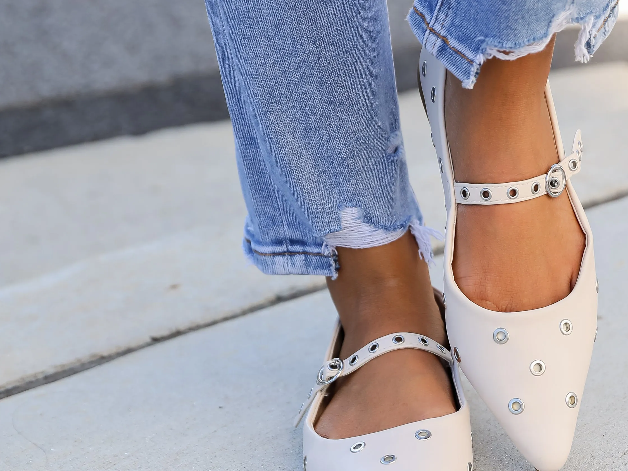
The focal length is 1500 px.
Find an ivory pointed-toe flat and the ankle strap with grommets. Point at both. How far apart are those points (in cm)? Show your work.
Ivory pointed-toe flat: pixel (521, 341), depth ≈ 79.0 cm
Ankle strap with grommets: pixel (366, 356), depth ≈ 84.0 cm
Offset in the image plane ≈ 8.3 cm
Depth offset = 84.0 - 79.0 = 5.0 cm
Distance = √(offset in the image plane² + depth offset²) = √(8.3² + 5.0²) = 9.7 cm
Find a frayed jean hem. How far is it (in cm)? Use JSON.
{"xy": [475, 61], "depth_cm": 77.0}
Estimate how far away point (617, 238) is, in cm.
104.5
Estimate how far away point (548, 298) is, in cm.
80.5
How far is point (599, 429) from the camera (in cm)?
84.5
